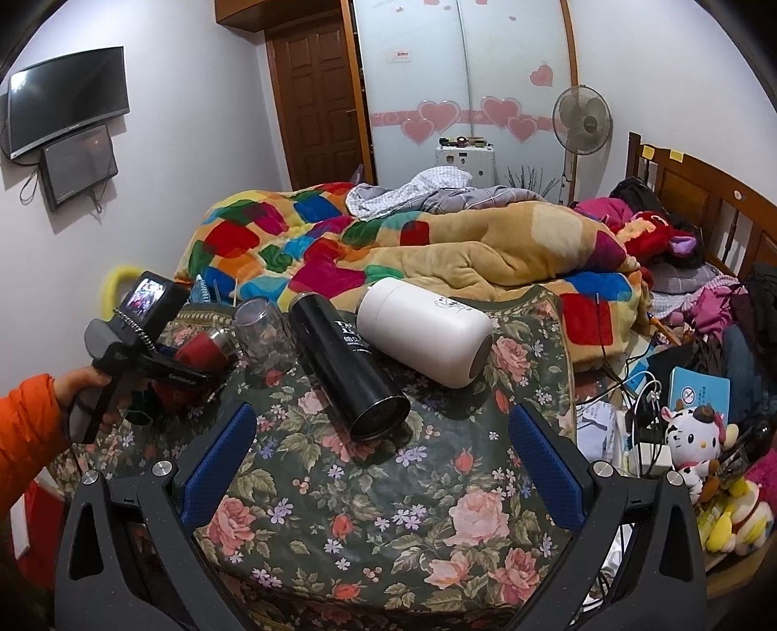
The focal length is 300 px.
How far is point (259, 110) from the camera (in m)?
2.130
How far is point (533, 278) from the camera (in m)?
0.576
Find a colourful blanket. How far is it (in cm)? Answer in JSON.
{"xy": [388, 253], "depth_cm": 72.7}
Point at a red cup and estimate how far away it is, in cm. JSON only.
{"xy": [201, 354], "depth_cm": 33.8}
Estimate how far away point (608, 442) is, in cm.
35.2
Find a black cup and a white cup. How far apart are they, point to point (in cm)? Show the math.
Black cup: at (347, 366), depth ≈ 27.7 cm
White cup: at (428, 330), depth ≈ 28.1 cm
Gap across the image ≈ 8.2 cm
Depth gap = 28.1 - 27.7 = 0.4 cm
Distance = √(gap across the image² + depth gap²) = √(8.2² + 0.4²) = 8.2 cm
